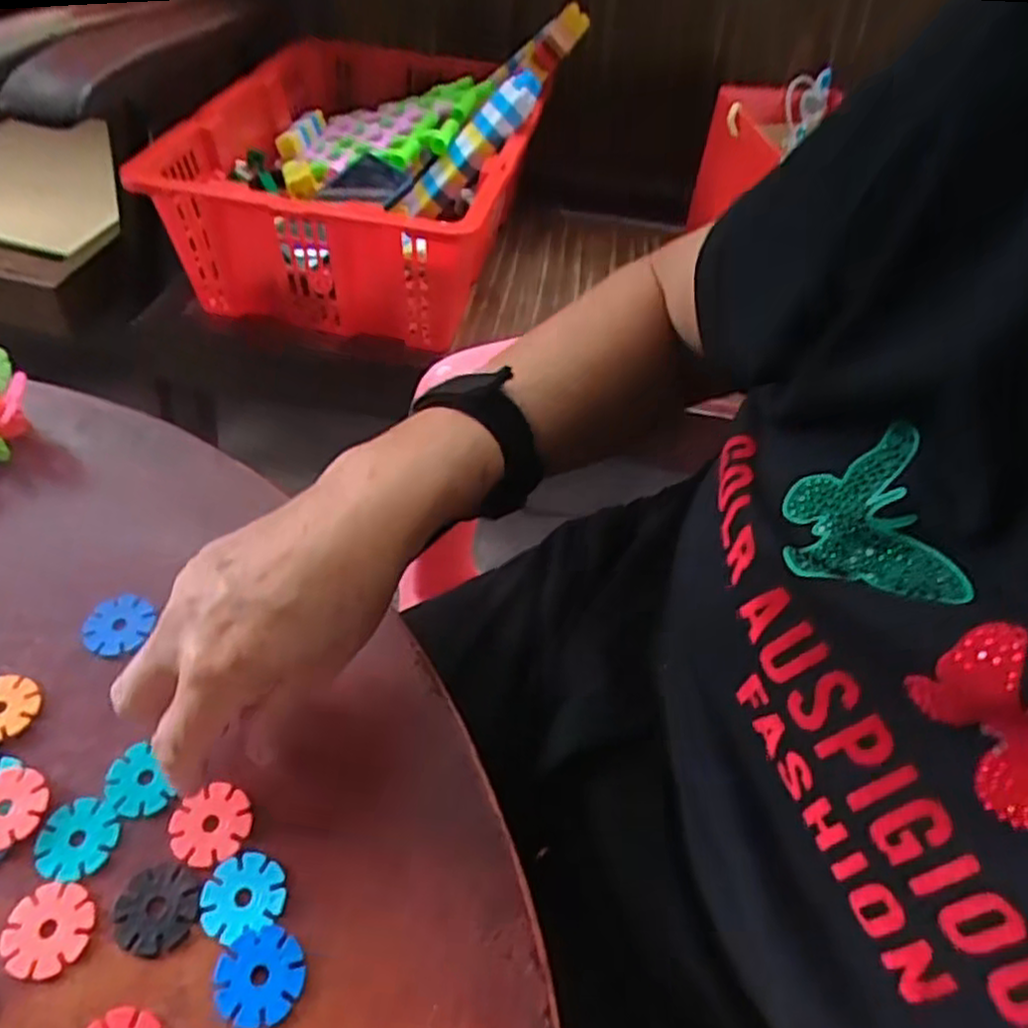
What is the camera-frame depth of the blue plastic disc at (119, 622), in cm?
36.1
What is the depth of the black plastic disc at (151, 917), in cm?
29.1
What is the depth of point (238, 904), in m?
0.29
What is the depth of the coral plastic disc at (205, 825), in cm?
30.9
